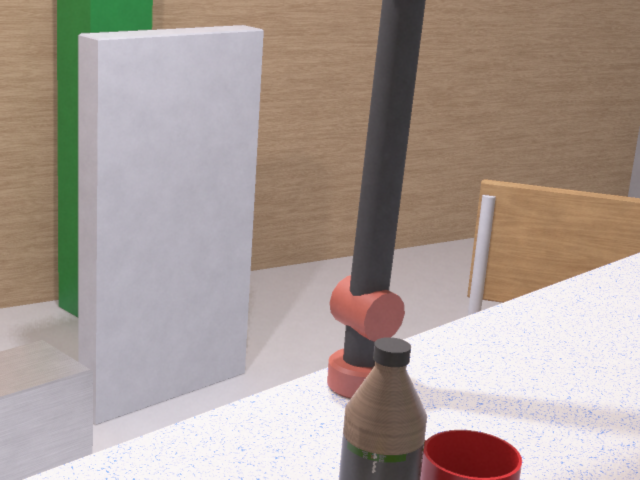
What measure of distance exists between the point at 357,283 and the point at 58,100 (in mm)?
2429

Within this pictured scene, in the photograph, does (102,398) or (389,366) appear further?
(102,398)

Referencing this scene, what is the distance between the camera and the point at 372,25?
406.9 cm

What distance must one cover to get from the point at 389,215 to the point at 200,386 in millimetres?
2063

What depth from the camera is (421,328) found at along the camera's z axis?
3695mm

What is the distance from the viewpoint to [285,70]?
12.860ft

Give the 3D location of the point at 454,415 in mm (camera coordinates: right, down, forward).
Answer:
(150, 195, 1203)

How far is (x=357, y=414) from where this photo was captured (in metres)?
0.87

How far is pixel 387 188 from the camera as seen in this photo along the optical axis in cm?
116.0

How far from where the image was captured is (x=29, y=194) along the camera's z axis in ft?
11.58

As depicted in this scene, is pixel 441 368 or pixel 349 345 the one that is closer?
pixel 349 345

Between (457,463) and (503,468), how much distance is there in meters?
0.04

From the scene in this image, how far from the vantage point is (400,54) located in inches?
43.95

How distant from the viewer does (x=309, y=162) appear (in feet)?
13.46

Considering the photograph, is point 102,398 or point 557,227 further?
point 102,398

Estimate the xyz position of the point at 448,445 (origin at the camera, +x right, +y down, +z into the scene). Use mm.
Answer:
(120, 192, 1007)

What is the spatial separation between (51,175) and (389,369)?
112.63 inches

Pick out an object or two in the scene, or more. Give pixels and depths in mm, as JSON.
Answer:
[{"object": "bottle", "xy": [384, 420], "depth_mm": 863}]
